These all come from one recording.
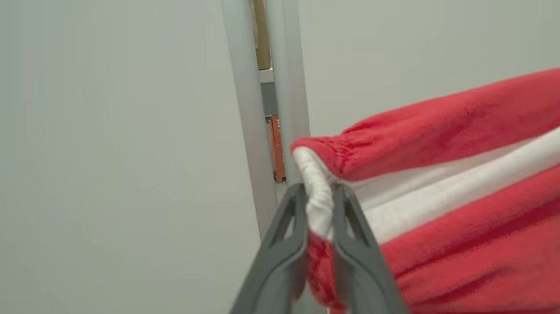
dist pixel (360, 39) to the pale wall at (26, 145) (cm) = 40
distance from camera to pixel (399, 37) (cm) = 47
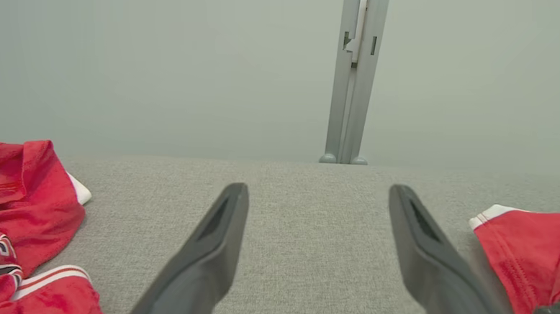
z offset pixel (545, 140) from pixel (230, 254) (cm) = 70
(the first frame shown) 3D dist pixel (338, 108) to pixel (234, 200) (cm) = 18
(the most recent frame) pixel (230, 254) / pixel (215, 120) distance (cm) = 68
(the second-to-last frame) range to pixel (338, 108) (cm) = 46
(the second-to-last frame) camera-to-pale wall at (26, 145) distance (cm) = 38
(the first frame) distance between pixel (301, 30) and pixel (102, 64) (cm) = 23
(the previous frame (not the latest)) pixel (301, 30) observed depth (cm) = 44
